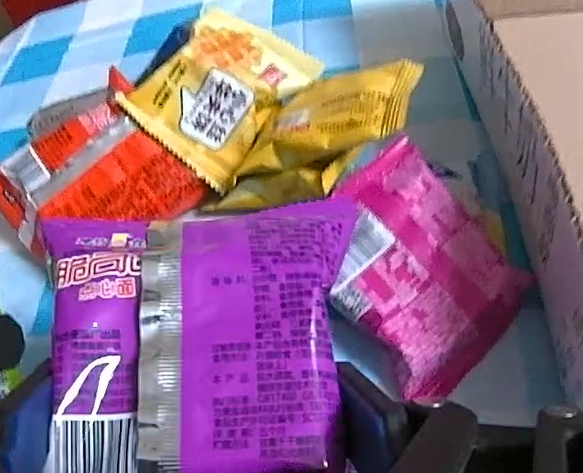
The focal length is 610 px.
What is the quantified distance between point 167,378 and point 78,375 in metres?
0.019

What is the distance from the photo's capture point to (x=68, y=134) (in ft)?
0.924

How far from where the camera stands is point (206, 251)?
0.435 feet

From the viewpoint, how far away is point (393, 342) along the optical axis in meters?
0.212

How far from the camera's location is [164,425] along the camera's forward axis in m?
0.111

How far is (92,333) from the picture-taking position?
4.79 inches

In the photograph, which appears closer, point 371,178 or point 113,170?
point 371,178

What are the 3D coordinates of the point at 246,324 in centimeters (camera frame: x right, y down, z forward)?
(-0.9, 1.8, 12.4)

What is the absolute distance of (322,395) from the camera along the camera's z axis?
117 millimetres

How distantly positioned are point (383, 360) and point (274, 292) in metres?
0.113

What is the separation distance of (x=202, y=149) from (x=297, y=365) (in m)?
0.184

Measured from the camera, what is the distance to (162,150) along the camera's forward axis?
27.8 cm

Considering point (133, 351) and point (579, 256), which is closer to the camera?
point (133, 351)

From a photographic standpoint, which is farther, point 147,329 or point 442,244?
point 442,244

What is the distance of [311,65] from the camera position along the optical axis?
0.971 feet

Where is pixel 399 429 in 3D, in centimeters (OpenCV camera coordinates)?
(1.9, 3.3, 10.1)

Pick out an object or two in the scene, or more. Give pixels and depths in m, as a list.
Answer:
- purple packet (194,374): 0.117 m
- pink packet (424,284): 0.222 m

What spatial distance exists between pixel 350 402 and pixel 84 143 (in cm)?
21.0
